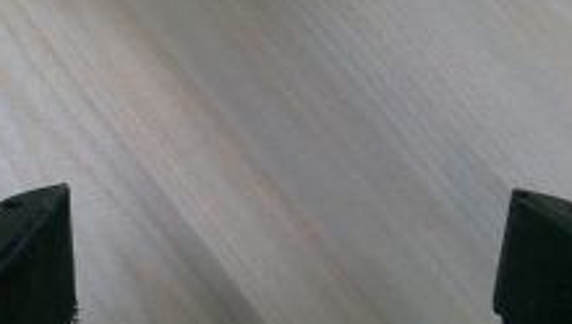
Prompt: Estimate depth: the spot at [523, 108]. (Unit: millimetres) Tell me briefly.
Response: Somewhere near 147 millimetres.

Prompt: Determine the distance from the spot at [481, 45] to the spot at [103, 6]. (Unit: millimetres) Tell me briefly.
Response: Roughly 98 millimetres.

Prompt: distance from the spot at [291, 223] to the spot at [481, 16] in millimetres? Tell me briefly.
Response: About 73 millimetres, straight-line.

Prompt: Report the depth value at the spot at [481, 16]. (Unit: millimetres) Tell me briefly.
Response: Roughly 152 millimetres from the viewpoint.

Prompt: Give the depth of the spot at [56, 171] relative to the camera. (Unit: millimetres) Tell me briefly.
Response: Estimated at 135 millimetres.

